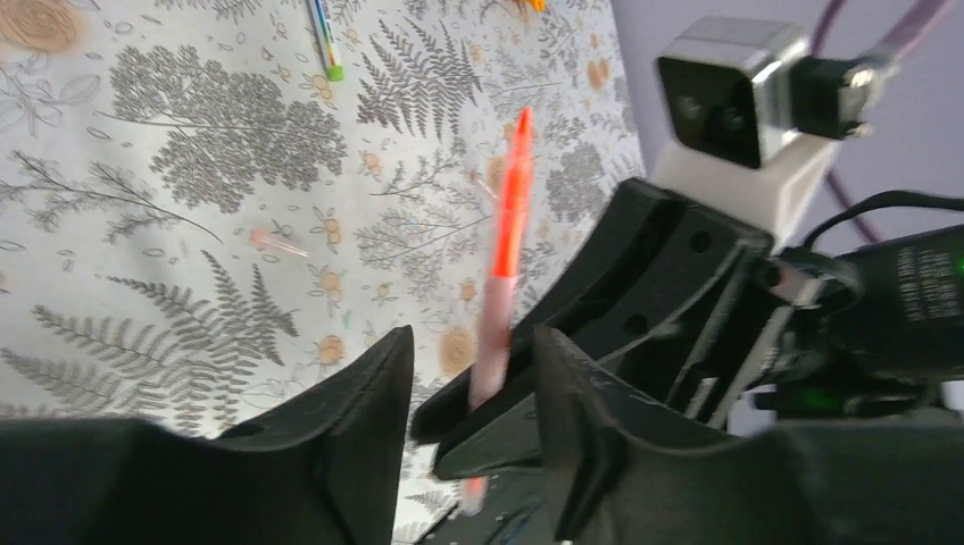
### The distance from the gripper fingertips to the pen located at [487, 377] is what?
0.6 inches

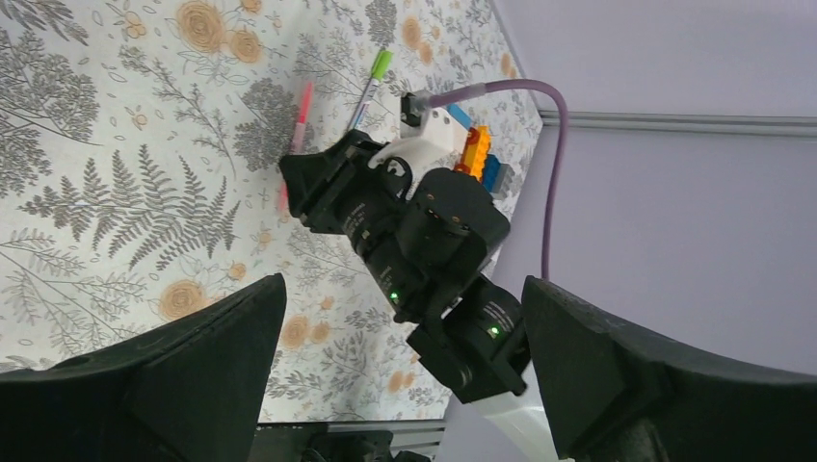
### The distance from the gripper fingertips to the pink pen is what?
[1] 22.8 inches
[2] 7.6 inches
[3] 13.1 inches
3

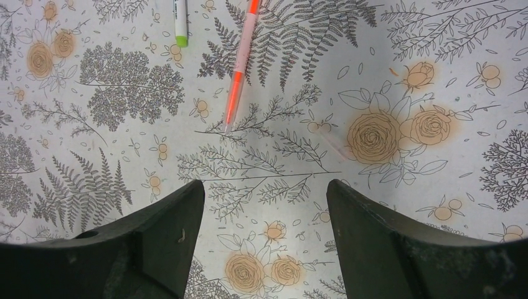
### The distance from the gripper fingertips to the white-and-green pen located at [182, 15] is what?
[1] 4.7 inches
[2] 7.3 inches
2

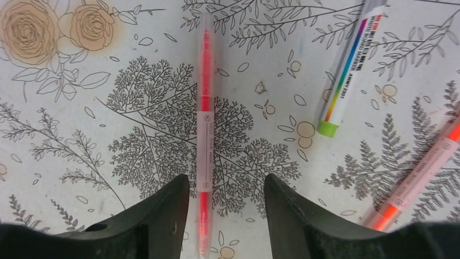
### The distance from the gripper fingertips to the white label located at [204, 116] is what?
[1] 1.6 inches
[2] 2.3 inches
1

